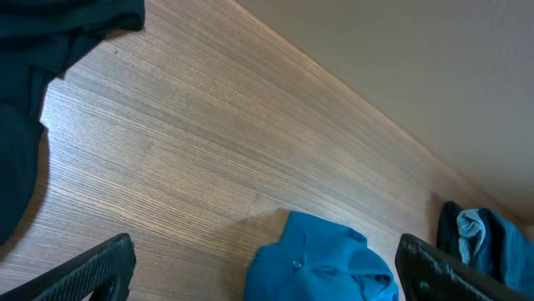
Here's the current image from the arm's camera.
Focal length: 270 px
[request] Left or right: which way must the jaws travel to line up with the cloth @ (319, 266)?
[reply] Right.
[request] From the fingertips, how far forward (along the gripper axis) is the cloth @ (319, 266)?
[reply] Roughly 16.8 cm.
